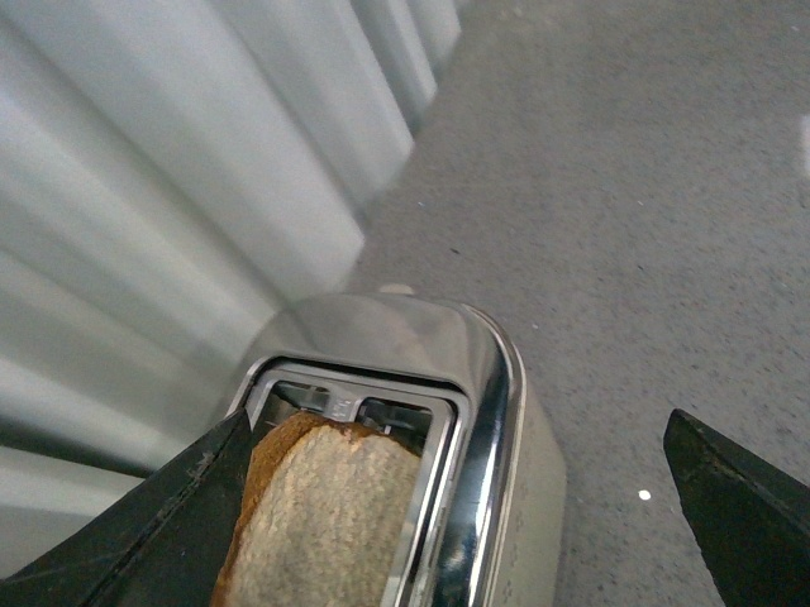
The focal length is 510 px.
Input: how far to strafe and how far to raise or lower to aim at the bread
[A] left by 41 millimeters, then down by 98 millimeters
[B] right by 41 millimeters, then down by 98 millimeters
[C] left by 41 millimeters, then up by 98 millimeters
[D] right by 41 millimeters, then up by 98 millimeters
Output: A
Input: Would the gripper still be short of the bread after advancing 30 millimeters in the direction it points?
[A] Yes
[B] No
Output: A
